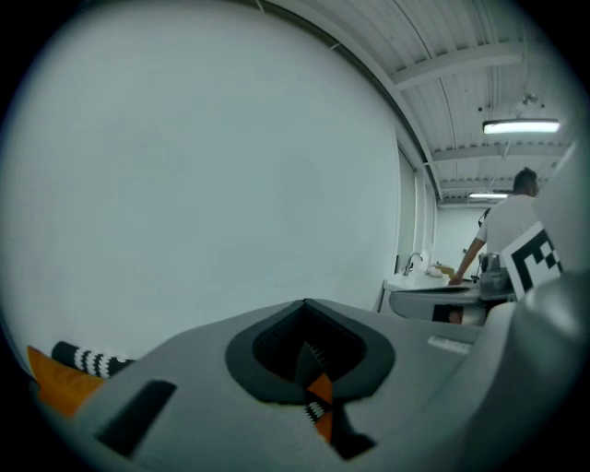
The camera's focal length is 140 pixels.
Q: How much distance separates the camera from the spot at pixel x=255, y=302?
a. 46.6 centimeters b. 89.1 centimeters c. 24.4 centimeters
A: a.
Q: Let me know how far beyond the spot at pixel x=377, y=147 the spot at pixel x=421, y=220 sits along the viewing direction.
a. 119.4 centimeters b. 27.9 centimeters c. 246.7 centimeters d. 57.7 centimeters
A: a.
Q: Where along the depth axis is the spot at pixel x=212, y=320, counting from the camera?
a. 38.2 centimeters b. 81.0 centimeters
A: a.
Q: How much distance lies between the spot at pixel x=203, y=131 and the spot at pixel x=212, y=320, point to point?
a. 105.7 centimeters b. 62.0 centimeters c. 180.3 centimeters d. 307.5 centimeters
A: b.
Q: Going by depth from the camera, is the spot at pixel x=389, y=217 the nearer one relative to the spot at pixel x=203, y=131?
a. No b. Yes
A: a.
